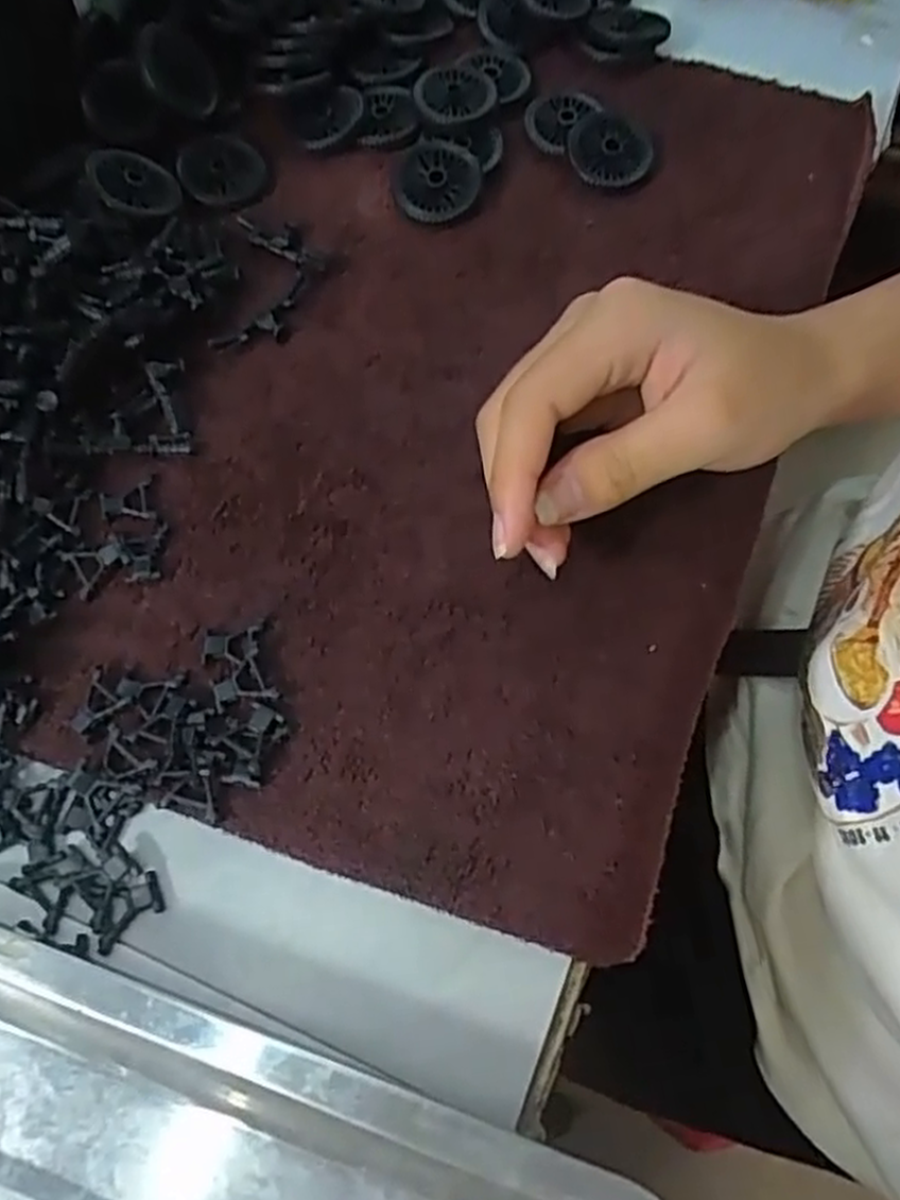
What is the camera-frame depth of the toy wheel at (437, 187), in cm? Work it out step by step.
Opposite edges: (391, 183), (482, 183)
True span parallel to the image plane ≈ 3.8 cm
Apparent span = 482 − 391 = 91 px
Focal length ≈ 820 px
Depth = focal length × true span / apparent span = 820 × 3.8 / 91 = 34.2 cm
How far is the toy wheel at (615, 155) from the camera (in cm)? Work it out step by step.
Opposite edges: (567, 151), (653, 151)
True span parallel to the image plane ≈ 3.7 cm
Apparent span = 653 − 567 = 86 px
Depth = focal length × true span / apparent span = 820 × 3.7 / 86 = 35.3 cm
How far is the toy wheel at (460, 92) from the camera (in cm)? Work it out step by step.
Opposite edges: (413, 96), (497, 96)
True span parallel to the image plane ≈ 3.7 cm
Apparent span = 497 − 413 = 84 px
Depth = focal length × true span / apparent span = 820 × 3.7 / 84 = 36.1 cm
